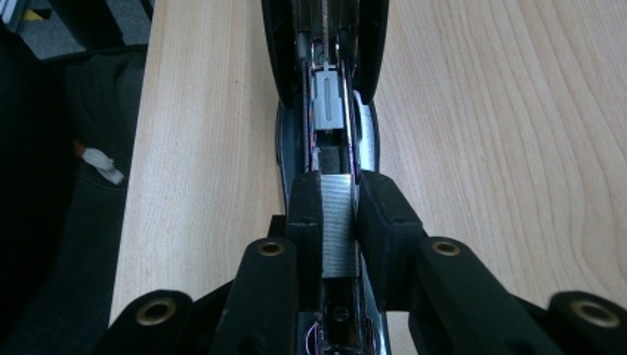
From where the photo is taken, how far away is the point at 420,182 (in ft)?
0.549

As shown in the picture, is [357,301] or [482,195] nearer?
[357,301]

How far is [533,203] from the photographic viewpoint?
16.1 cm

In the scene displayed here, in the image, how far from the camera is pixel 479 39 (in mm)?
197

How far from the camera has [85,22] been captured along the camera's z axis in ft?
1.269

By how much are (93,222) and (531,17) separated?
0.340 m

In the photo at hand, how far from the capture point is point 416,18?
20.4 centimetres

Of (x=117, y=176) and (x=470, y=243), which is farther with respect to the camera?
(x=117, y=176)

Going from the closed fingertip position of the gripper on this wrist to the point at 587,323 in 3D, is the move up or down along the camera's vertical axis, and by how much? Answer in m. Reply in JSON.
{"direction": "down", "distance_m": 0.017}

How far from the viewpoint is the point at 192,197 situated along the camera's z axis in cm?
16.9

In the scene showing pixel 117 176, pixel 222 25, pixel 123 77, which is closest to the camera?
pixel 222 25

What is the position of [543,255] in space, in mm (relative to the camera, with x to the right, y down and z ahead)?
(110, 37, 152)

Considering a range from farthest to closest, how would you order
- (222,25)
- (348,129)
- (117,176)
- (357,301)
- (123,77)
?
1. (123,77)
2. (117,176)
3. (222,25)
4. (348,129)
5. (357,301)

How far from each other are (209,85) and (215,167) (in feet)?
0.178

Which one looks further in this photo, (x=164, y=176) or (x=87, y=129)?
(x=87, y=129)

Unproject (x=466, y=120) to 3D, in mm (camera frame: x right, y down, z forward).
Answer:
(86, -31, 178)

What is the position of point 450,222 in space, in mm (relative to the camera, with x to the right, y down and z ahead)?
(68, 23, 160)

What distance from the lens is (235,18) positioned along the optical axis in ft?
0.688

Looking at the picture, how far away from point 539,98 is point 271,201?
0.161 metres

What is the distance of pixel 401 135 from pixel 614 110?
0.119 m

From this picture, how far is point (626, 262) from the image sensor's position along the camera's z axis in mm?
150

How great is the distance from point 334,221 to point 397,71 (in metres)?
0.126

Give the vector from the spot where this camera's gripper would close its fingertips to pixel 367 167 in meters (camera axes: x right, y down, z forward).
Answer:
(0.017, -0.011, 0.041)

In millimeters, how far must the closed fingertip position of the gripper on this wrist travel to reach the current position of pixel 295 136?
54

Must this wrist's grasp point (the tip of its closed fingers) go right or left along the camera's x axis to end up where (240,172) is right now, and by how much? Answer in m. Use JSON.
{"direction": "left", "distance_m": 0.048}

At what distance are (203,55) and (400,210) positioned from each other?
6.83 inches

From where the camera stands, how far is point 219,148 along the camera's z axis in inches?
7.02
